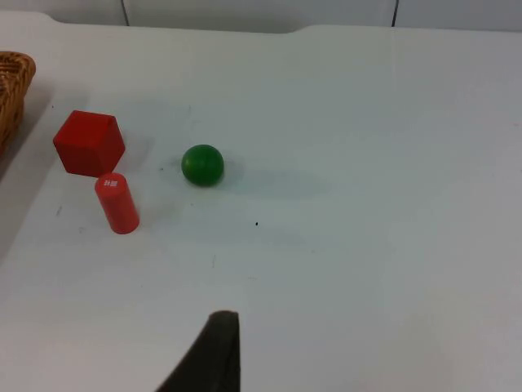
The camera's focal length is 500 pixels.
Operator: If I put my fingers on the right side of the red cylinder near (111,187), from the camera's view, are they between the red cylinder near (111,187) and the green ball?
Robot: yes
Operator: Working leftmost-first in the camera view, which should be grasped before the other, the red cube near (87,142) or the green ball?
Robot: the red cube
